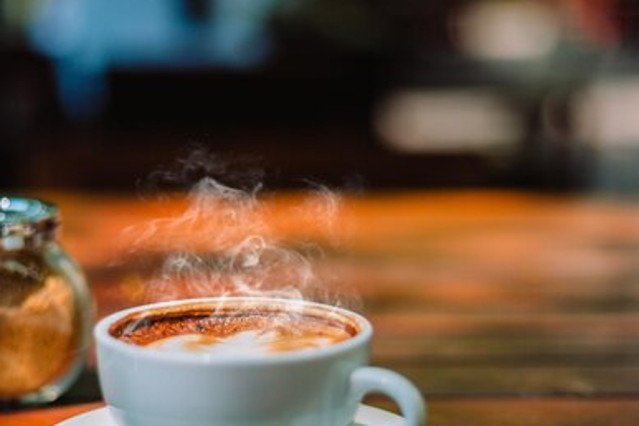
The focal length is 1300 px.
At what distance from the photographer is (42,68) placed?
467cm

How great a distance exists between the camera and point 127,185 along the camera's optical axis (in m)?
3.71

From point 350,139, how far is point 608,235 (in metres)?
2.78

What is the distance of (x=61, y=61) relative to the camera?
467 cm

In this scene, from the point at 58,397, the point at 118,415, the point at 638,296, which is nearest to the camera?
the point at 118,415

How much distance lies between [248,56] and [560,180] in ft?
4.74

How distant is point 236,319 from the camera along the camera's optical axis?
72cm

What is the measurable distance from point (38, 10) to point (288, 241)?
5.77 m

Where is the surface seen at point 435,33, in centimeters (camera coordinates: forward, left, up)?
(869, -76, 118)

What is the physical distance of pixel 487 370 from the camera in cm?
98

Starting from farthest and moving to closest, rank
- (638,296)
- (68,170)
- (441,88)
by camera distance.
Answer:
(441,88) > (68,170) > (638,296)

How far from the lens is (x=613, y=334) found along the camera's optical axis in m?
1.10

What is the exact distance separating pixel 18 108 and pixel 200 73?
81 centimetres

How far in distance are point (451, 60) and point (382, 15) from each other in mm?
614

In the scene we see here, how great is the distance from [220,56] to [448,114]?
315 cm

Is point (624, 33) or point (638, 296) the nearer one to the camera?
point (638, 296)

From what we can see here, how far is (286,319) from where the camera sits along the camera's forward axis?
0.72 meters

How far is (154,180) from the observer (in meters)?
3.20

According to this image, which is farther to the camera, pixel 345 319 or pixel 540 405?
pixel 540 405

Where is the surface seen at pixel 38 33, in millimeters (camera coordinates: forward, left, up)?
(5279, 1137, 725)

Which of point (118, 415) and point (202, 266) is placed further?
point (202, 266)

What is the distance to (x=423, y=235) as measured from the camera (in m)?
1.58

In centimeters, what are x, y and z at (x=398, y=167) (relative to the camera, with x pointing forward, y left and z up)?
(414, -25, 14)
